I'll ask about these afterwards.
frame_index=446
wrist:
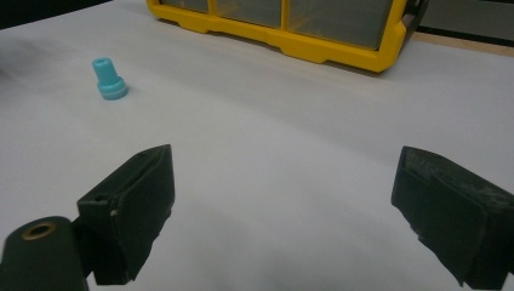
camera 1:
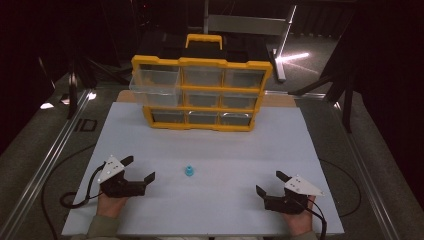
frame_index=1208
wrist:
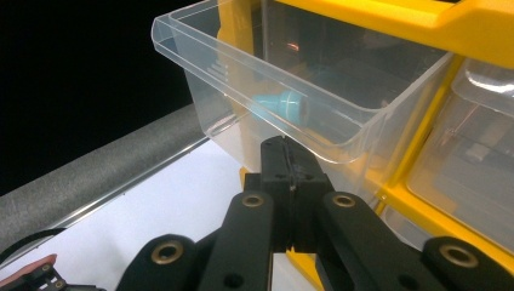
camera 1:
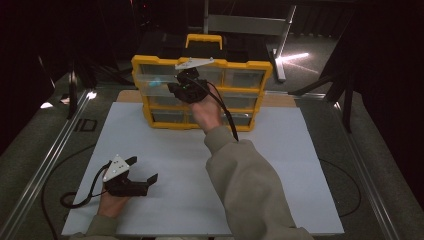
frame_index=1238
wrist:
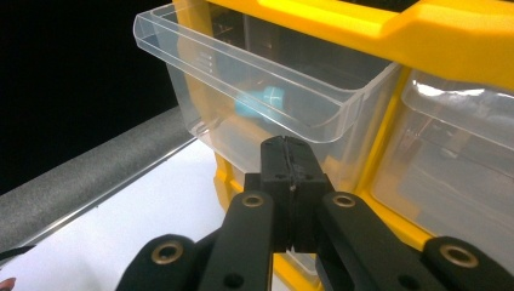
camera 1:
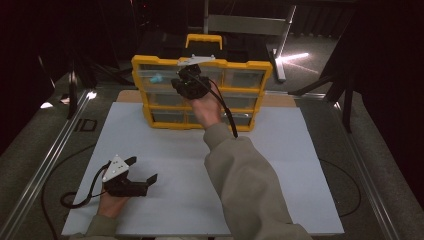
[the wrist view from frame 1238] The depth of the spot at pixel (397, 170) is 4.8 in.
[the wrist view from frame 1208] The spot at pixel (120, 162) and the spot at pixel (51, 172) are 12.4 in apart.
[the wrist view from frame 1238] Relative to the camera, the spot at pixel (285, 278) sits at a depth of 11.6 in.
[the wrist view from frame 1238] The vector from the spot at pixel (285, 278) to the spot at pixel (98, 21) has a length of 42.2 in.
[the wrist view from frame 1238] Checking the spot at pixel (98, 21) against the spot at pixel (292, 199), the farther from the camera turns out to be the spot at pixel (98, 21).
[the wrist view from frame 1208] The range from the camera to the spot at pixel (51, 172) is 49.7 in.
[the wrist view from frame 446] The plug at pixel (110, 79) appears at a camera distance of 10.3 in.
